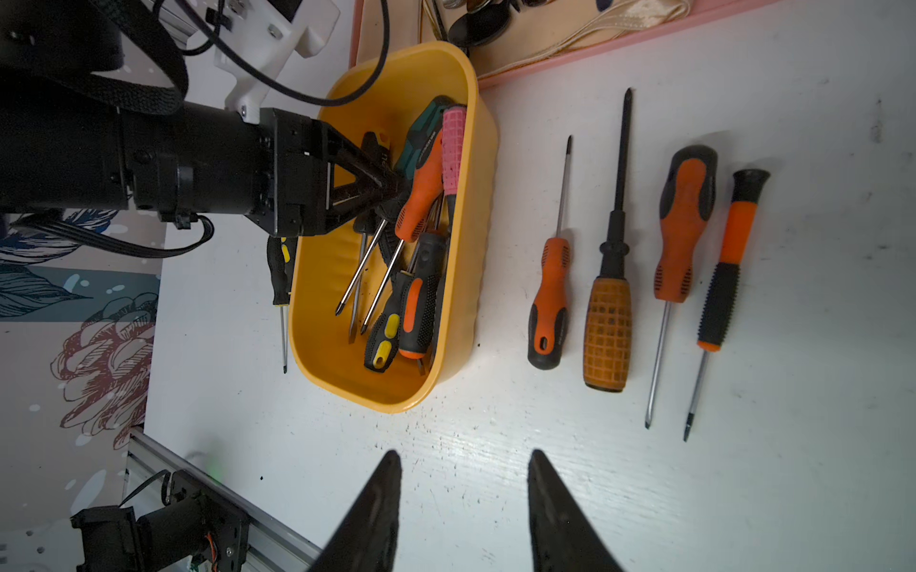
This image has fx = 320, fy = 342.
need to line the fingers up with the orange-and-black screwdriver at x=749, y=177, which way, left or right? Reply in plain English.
From the hand's current position, the orange-and-black screwdriver at x=749, y=177 is to the right.
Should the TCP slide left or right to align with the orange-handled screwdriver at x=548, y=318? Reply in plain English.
From the hand's current position, the orange-handled screwdriver at x=548, y=318 is to the right.
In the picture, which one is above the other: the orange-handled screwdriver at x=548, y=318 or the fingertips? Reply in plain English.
In the picture, the orange-handled screwdriver at x=548, y=318 is above the fingertips.
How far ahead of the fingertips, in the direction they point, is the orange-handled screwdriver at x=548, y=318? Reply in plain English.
To be level with the orange-handled screwdriver at x=548, y=318, the gripper must still advance 116 mm.
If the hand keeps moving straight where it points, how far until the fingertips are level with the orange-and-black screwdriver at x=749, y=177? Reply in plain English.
The gripper's remaining advance to be level with the orange-and-black screwdriver at x=749, y=177 is 118 mm.
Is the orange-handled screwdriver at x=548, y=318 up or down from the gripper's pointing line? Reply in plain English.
To aim directly at the orange-handled screwdriver at x=548, y=318, the end effector must shift, in its own frame, down.
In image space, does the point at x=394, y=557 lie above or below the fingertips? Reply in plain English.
In the 2D image, the point at x=394, y=557 is below the fingertips.
